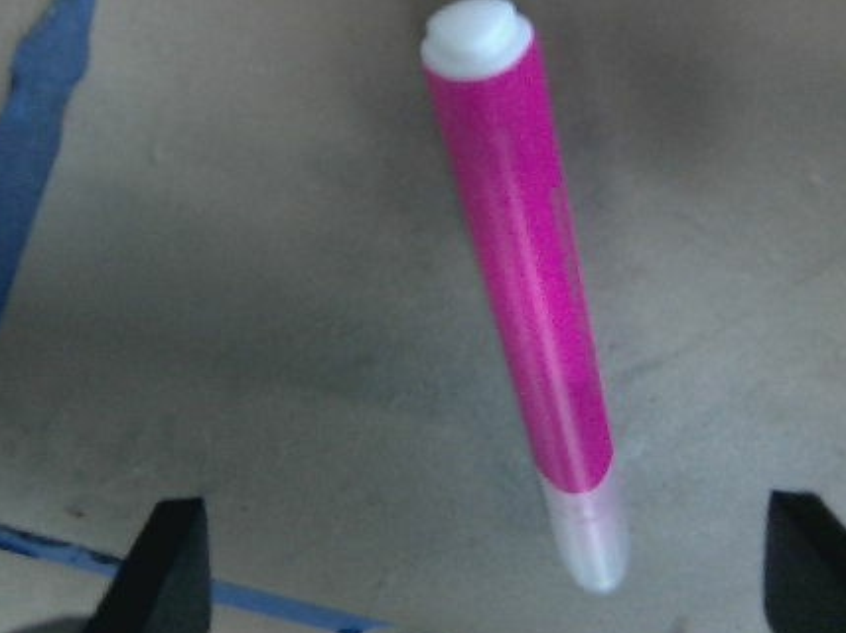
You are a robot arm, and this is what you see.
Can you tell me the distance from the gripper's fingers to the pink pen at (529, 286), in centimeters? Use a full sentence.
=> The gap from the gripper tips to the pink pen at (529, 286) is around 4.6 centimetres.
